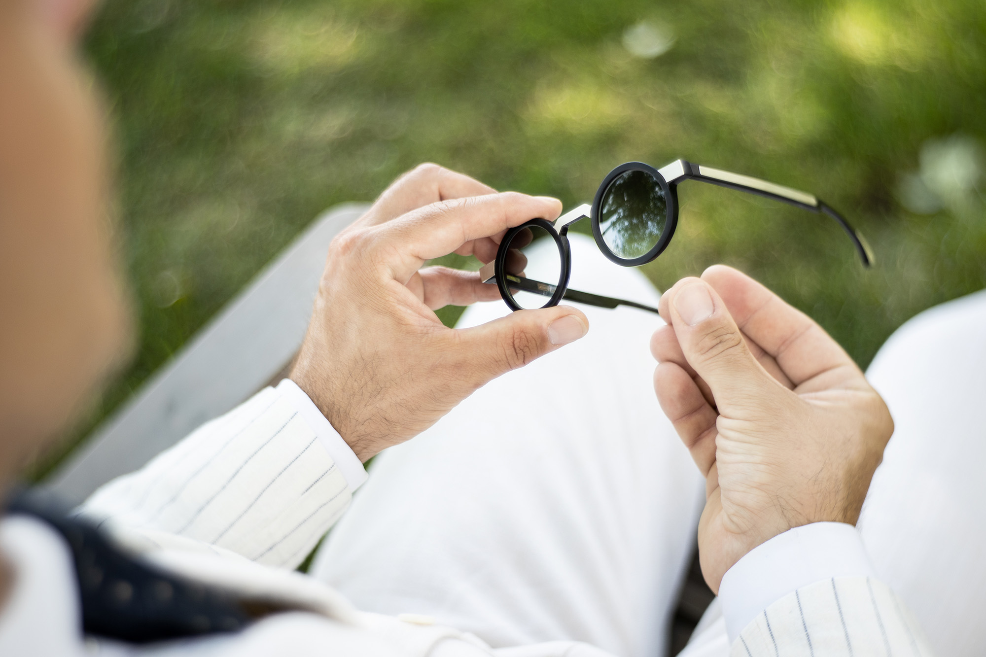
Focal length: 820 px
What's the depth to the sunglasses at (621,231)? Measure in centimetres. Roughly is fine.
37
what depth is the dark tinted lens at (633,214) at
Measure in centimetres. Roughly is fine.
37
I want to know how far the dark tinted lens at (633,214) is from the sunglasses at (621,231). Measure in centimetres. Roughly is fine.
1
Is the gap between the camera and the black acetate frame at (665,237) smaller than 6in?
No.
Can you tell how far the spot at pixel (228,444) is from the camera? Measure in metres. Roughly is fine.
0.35
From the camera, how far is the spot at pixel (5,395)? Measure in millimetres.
197
